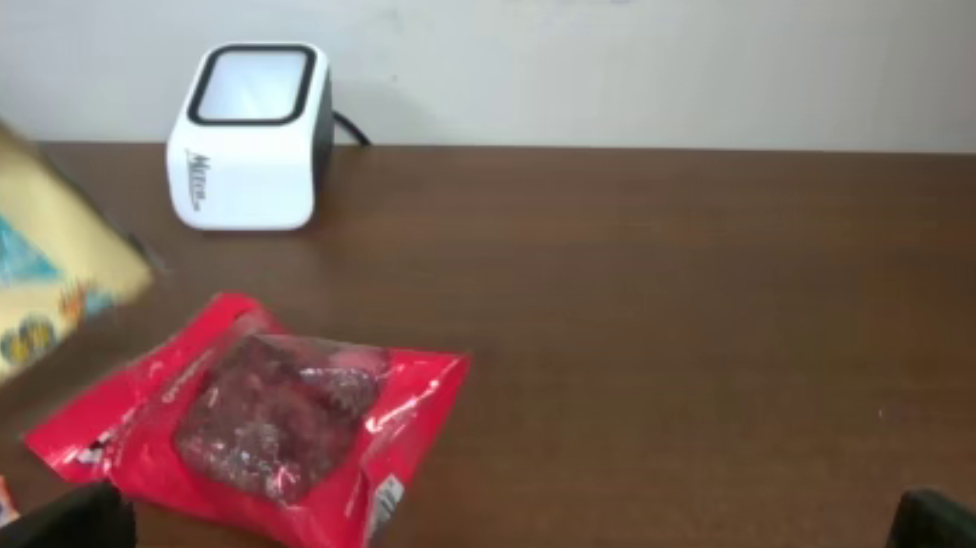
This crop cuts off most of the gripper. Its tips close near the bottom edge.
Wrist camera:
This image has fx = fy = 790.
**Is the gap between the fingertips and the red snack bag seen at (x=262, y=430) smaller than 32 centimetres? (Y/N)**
Y

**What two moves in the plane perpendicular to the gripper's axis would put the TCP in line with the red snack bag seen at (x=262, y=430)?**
left by 9.1 centimetres / down by 11.4 centimetres

